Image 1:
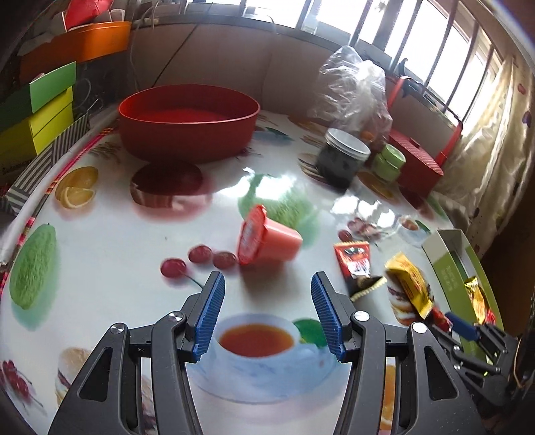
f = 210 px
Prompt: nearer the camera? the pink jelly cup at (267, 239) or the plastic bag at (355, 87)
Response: The pink jelly cup.

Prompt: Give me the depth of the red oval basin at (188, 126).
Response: 0.189 m.

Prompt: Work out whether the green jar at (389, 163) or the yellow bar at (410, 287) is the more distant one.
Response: The green jar.

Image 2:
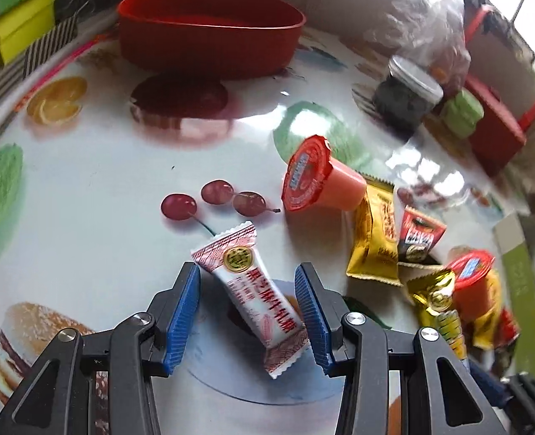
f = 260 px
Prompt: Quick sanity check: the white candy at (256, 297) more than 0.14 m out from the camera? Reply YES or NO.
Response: NO.

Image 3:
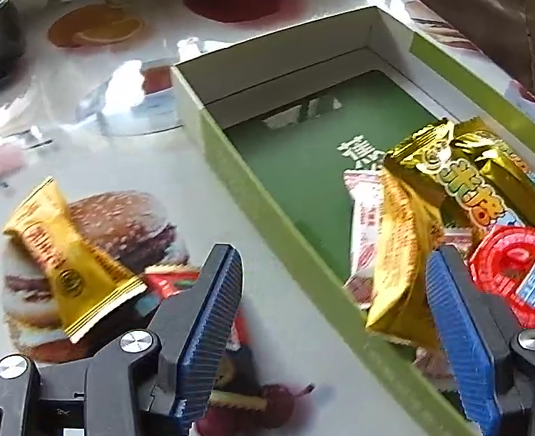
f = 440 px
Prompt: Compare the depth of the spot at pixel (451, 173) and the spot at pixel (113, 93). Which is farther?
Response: The spot at pixel (113, 93).

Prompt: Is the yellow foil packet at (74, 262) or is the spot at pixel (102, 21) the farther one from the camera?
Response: The spot at pixel (102, 21).

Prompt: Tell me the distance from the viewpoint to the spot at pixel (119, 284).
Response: 0.178 m.

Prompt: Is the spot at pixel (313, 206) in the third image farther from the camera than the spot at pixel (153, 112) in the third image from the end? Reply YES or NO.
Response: NO.

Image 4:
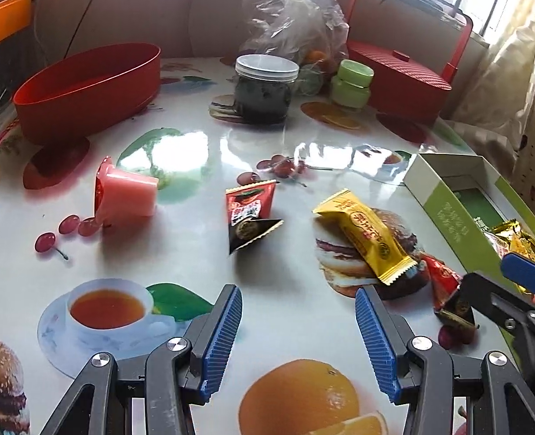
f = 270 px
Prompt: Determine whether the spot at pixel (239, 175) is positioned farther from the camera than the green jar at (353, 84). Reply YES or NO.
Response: NO.

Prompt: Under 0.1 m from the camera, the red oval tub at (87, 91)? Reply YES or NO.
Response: NO.

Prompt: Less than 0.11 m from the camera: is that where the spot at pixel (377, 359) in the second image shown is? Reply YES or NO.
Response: YES.

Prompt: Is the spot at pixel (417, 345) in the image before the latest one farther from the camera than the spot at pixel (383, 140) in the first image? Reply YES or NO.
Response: NO.

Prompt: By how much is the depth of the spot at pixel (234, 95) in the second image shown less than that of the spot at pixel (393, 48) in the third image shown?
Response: 0.064 m.

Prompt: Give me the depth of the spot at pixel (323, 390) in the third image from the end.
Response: 0.111 m.

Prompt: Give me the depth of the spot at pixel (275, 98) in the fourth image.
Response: 0.275 m.

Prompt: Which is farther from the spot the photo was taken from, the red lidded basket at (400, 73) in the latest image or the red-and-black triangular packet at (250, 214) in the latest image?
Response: The red lidded basket.

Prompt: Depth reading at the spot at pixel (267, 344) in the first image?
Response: 0.126 m.

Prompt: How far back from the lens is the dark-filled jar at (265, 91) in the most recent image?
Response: 0.267 m.

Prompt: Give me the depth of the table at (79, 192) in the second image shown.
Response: 0.128 m.

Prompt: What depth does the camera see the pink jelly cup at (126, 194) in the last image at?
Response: 0.156 m.

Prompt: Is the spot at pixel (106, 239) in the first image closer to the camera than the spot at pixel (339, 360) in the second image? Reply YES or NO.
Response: NO.

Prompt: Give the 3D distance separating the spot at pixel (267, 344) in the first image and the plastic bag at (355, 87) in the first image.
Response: 0.389 m.

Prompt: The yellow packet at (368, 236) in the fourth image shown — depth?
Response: 0.170 m.

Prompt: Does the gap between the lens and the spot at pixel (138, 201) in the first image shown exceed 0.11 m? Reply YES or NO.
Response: YES.

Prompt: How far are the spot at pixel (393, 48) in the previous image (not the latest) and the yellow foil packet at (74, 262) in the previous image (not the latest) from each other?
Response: 0.231 m.

